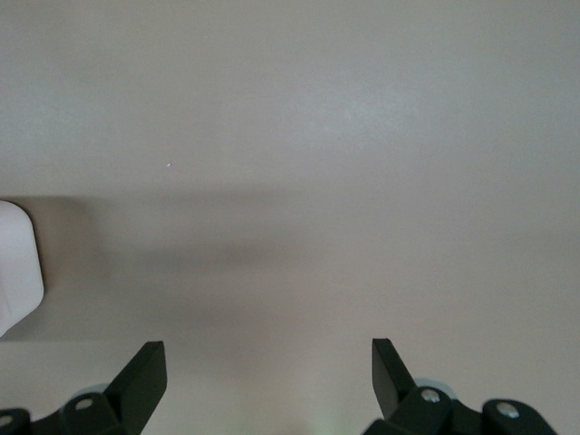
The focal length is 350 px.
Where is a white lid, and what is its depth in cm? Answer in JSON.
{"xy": [21, 278], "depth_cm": 53.3}
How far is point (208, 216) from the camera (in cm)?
57.5
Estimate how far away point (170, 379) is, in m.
0.635
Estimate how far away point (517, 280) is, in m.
0.593
